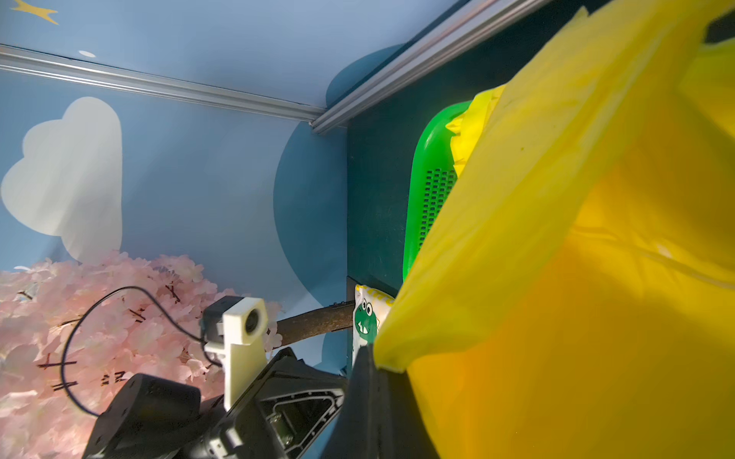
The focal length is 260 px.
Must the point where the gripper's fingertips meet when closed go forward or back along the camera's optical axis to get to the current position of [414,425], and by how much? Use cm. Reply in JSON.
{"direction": "back", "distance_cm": 3.6}

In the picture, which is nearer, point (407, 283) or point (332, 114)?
point (407, 283)

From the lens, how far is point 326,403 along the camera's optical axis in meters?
0.215

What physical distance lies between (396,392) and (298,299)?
28.04 inches

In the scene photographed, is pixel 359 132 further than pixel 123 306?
Yes

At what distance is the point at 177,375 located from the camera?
14.97 inches

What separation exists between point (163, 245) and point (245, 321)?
1.620 feet

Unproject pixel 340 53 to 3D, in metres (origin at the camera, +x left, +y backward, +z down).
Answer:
(0.044, -0.451, -0.276)

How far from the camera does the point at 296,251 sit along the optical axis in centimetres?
72.1

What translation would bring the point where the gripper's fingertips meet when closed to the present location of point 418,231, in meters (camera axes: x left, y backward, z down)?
(-0.071, -0.254, -0.039)

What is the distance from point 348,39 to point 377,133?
20.7 centimetres

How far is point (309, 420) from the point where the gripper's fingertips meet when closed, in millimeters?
167

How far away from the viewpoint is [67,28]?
37.8cm

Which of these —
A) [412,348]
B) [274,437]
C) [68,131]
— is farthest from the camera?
[68,131]

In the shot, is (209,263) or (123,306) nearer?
(123,306)

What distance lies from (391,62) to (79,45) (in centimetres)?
51.2

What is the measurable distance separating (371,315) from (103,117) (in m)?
0.654

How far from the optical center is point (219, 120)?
23.69 inches

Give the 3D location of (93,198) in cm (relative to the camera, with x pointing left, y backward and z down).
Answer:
(54.1, -50.9, -4.3)

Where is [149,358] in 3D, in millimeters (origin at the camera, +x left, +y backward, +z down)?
(310, -369, 183)

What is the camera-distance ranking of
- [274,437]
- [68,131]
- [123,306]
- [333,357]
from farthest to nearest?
[333,357]
[68,131]
[123,306]
[274,437]

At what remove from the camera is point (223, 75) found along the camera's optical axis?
52.0 cm

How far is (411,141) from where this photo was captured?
491 mm

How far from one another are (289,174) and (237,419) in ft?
1.867

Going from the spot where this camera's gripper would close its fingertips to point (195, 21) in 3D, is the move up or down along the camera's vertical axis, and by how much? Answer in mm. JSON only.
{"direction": "up", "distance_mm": 323}

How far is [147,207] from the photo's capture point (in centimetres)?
55.2

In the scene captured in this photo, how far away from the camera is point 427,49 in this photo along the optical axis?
34.7 cm
